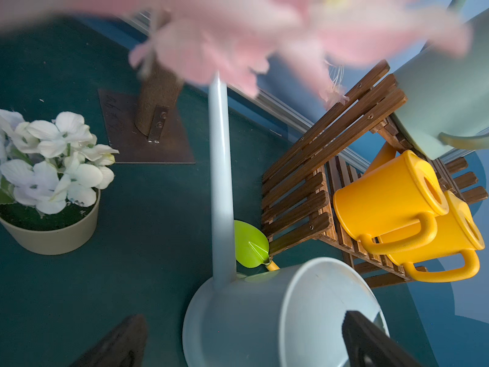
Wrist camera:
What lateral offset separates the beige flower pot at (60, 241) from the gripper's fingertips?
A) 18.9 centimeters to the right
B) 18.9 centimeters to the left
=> B
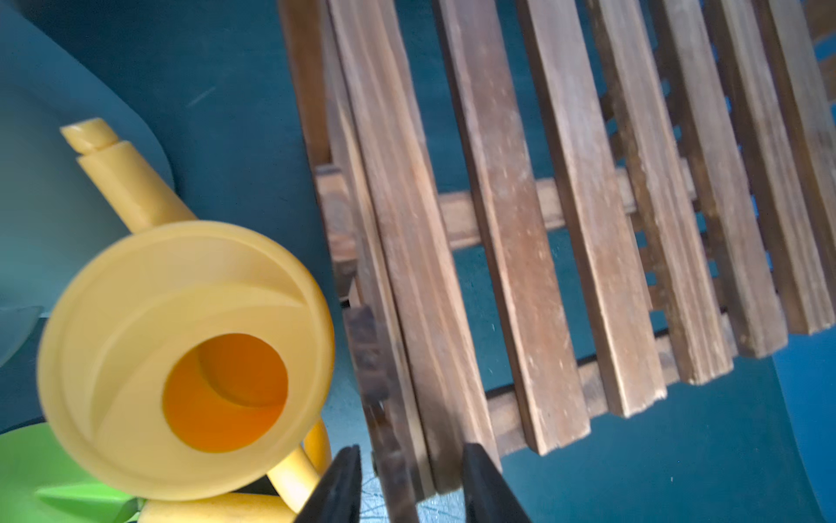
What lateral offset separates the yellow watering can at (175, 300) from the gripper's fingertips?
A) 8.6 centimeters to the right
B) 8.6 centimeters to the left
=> B
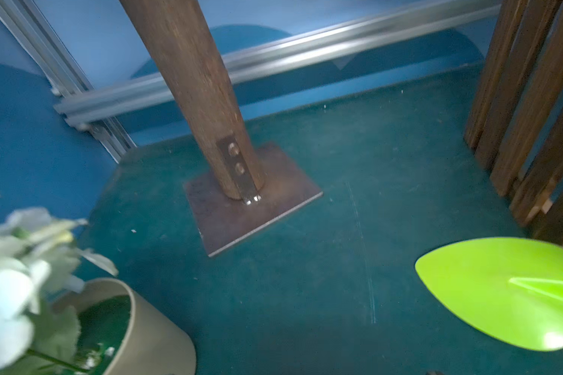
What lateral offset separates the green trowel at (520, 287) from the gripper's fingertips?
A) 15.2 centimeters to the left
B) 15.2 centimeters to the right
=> B
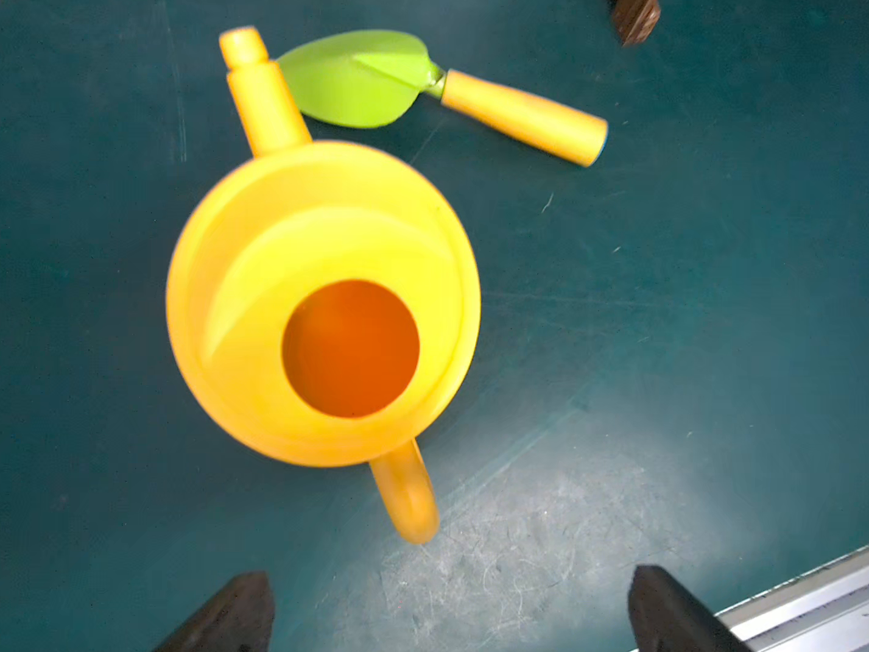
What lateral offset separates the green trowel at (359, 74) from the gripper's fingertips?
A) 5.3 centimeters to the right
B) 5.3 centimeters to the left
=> B
